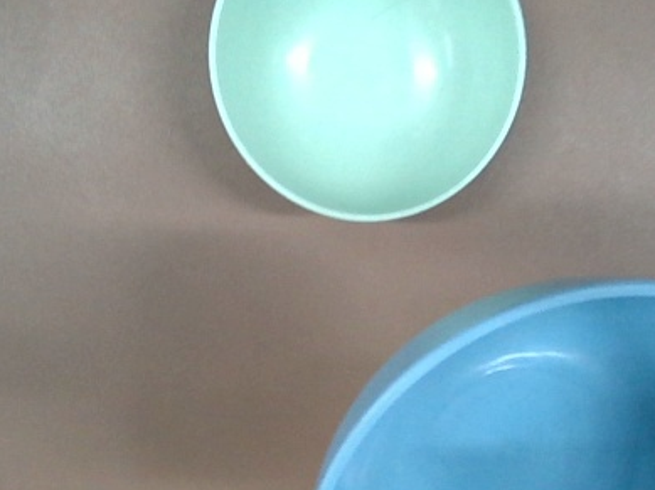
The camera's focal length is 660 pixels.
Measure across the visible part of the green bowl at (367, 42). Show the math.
Actual size ≈ 13.6 cm
Edges: (211, 66), (526, 66)
Apparent size = 526 − 211 = 315 px
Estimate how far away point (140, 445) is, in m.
0.37
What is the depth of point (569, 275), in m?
0.36
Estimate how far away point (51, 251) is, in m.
0.34
